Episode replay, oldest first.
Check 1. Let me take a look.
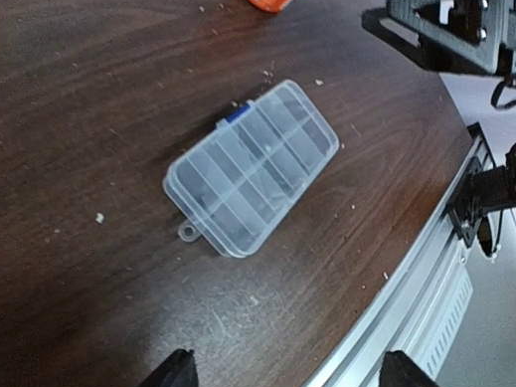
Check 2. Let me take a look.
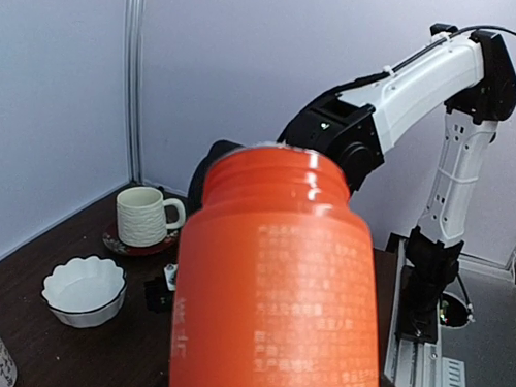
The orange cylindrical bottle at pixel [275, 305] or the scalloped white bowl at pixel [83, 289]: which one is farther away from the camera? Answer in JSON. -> {"estimate": "scalloped white bowl"}
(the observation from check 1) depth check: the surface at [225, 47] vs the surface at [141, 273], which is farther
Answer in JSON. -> {"estimate": "surface at [225, 47]"}
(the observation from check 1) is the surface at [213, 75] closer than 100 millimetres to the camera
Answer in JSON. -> {"estimate": false}
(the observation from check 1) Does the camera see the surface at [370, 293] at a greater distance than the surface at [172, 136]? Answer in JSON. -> {"estimate": true}
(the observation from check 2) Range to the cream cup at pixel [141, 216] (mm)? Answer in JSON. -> {"estimate_mm": 606}
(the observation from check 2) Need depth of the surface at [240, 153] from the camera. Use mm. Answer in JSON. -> {"estimate_mm": 88}
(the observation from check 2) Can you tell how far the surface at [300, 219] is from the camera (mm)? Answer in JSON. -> {"estimate_mm": 71}
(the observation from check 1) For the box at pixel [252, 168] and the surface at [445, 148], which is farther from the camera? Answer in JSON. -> {"estimate": "surface at [445, 148]"}
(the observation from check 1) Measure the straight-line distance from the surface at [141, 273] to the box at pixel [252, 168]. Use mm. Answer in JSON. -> {"estimate_mm": 88}
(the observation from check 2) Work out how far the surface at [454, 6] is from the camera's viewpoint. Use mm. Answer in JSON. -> {"estimate_mm": 526}
